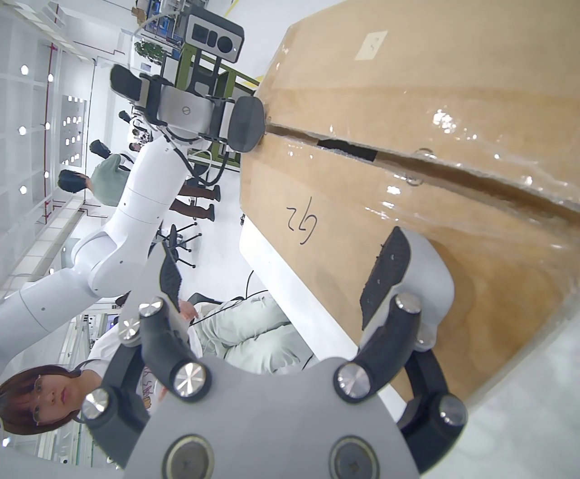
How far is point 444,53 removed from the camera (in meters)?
0.097

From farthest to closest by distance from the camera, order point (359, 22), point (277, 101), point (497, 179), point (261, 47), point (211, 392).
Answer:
point (261, 47), point (277, 101), point (359, 22), point (497, 179), point (211, 392)

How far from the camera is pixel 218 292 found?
2.455 m

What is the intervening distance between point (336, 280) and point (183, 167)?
0.365m

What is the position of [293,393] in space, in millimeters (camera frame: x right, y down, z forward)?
(3, 41, 54)

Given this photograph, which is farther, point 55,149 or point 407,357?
point 55,149

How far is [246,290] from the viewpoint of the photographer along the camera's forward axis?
1.908m

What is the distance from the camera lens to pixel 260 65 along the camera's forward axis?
2.099m

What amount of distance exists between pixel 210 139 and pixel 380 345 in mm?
279

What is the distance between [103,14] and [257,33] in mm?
5194

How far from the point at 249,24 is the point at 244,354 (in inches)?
136.38

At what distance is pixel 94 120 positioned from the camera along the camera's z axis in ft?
16.473

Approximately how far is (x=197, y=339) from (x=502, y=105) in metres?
0.990

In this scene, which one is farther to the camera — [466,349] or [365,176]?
[365,176]

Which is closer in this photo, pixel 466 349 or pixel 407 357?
pixel 407 357

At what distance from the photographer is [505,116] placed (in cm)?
7.7

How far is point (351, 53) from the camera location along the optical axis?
0.152 metres

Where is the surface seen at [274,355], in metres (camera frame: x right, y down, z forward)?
(-0.018, 0.399, 0.692)

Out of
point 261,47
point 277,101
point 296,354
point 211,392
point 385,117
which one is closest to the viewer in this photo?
point 211,392

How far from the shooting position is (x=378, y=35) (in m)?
0.130

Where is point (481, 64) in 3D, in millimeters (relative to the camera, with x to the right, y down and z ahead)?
(90, -75, 83)

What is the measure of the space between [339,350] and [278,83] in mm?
400

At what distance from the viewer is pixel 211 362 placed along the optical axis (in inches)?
2.39
